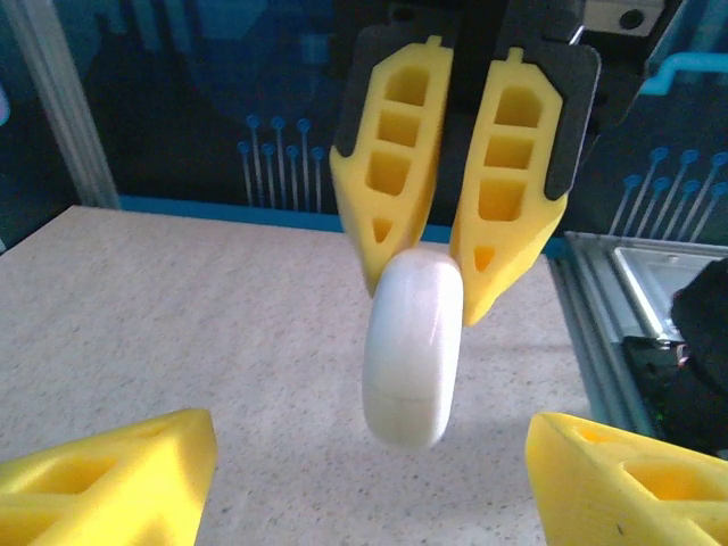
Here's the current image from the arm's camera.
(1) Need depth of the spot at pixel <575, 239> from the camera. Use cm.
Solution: 62.5 cm
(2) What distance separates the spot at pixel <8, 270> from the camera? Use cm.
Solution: 54.4 cm
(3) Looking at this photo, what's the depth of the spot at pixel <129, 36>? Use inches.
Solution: 22.6 in
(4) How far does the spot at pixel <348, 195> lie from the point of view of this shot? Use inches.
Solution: 4.4 in
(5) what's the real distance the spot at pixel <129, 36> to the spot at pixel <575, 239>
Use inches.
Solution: 26.1 in
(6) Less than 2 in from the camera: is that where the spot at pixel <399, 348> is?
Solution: No
